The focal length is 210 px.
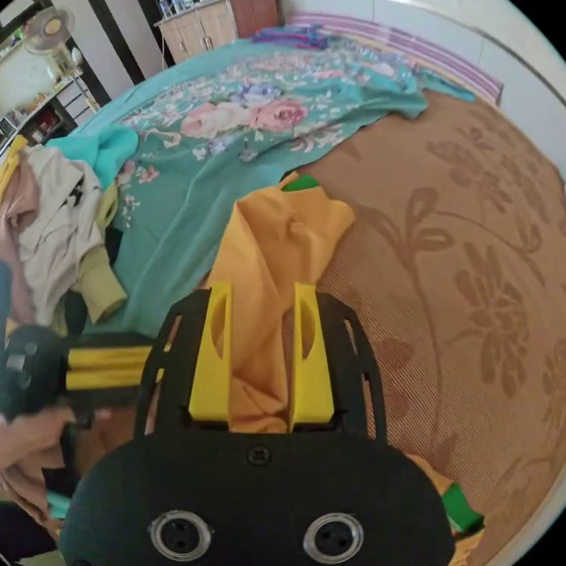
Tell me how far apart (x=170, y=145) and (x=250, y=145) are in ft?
0.638

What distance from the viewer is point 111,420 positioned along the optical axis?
196 mm

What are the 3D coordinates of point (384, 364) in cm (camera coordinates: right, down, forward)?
(11.8, 9.1, 22.2)

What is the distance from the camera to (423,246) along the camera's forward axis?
0.269 m

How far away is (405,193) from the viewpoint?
299 mm

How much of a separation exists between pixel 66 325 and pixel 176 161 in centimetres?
35.2

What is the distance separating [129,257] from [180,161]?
0.196m

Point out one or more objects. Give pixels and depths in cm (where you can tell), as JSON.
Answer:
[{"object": "t-shirt", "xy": [277, 251]}, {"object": "teal floral sheet", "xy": [231, 121], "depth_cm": 36.9}, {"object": "mat", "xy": [468, 281]}]

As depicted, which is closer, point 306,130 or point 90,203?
point 90,203

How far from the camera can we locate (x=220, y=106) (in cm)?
40.5

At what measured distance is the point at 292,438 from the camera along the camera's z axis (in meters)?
0.048

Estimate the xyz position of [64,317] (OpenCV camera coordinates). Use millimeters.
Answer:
(-359, 56, 230)

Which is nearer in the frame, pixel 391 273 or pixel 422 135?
pixel 391 273

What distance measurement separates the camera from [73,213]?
22.3 centimetres

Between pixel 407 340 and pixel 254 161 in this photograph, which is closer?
pixel 407 340

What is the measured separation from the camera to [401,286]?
0.825 ft

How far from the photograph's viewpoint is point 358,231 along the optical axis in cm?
27.7

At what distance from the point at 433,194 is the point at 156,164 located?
51.1 cm
